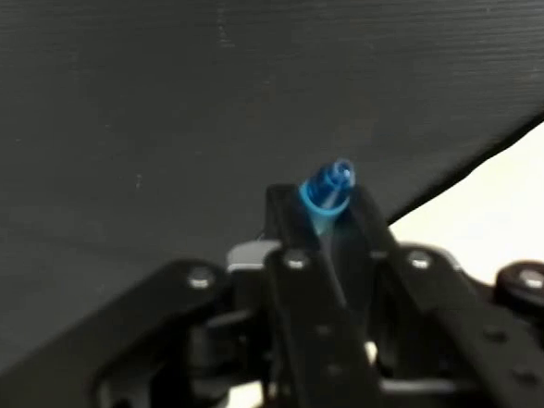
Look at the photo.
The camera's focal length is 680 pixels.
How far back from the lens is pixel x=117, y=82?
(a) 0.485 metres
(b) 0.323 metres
b

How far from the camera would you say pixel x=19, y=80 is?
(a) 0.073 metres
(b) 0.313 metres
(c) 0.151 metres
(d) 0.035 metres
b

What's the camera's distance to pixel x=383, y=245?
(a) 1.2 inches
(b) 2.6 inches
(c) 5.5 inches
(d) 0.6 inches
c

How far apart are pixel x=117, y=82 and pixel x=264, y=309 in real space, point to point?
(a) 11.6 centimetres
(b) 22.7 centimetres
b

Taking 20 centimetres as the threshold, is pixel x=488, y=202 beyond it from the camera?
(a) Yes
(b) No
a

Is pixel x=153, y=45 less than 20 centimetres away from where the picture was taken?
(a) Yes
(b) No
b

